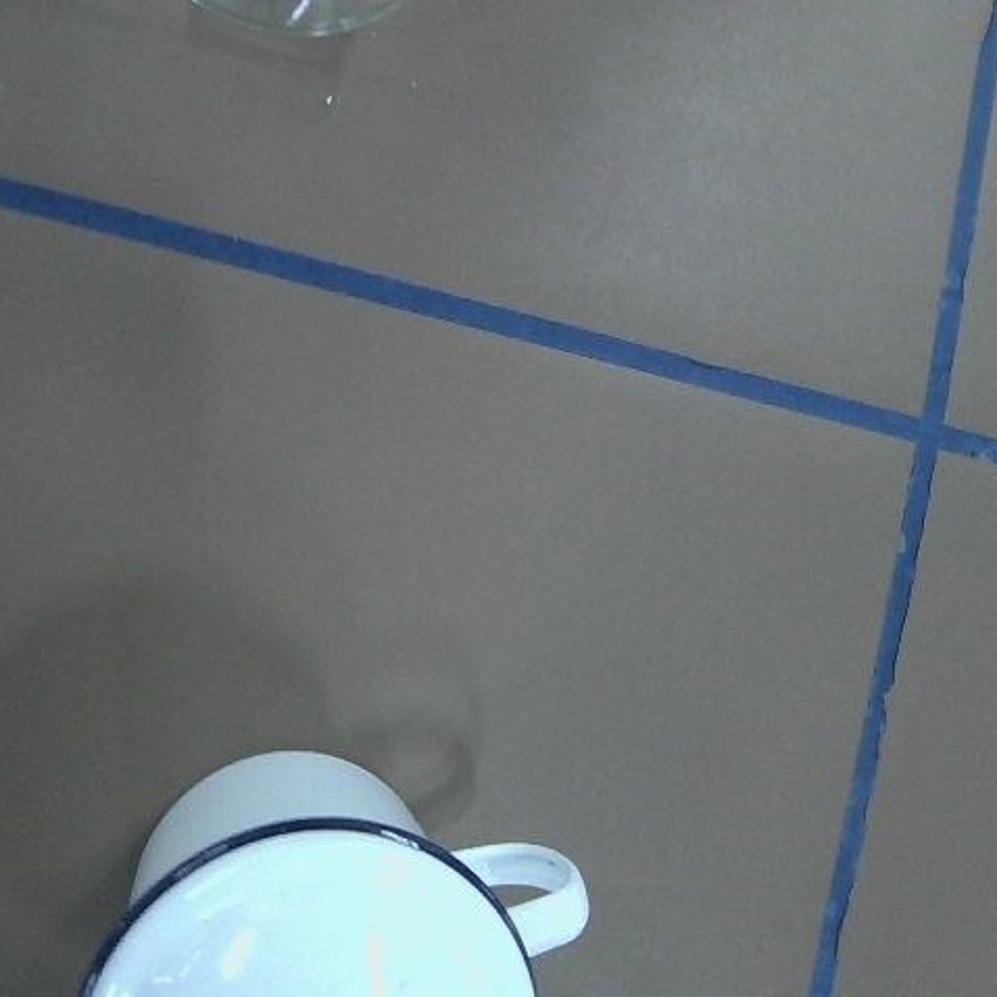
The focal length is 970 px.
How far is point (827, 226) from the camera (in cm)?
36.4
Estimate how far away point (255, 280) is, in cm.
32.5
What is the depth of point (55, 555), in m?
0.312
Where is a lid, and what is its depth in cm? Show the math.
Position in the image: (315, 908)
Edges: (132, 908), (503, 908)
Size in pixels = 503 - 132 = 371 px
Real size ≈ 8.8 cm
Distance = focal length · real size / size in pixels = 970 · 8.8 / 371 = 23.0 cm
